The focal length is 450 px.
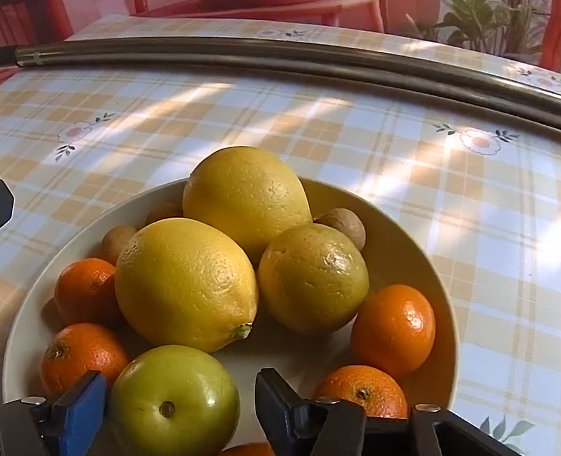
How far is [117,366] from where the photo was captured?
0.547ft

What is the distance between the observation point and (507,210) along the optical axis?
262 mm

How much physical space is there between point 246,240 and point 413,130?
0.182 m

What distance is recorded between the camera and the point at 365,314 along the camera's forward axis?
176 millimetres

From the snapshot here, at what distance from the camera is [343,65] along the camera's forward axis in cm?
36.1

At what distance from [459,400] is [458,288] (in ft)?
0.201

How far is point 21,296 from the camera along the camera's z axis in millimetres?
230

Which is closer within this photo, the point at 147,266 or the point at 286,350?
the point at 147,266

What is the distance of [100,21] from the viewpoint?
1.929ft

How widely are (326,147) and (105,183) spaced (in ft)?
0.501

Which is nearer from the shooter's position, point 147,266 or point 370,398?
point 370,398

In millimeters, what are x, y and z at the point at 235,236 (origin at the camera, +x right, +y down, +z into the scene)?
(-20, 4, 202)

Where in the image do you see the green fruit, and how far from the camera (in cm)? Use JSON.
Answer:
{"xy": [174, 405], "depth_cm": 12.2}

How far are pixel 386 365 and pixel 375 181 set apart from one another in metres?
0.143

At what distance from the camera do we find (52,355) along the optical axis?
16.4 cm

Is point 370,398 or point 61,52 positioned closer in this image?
point 370,398

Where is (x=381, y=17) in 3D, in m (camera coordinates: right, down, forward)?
(0.194, -0.372, 0.749)

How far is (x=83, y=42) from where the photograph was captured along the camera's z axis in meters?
0.444
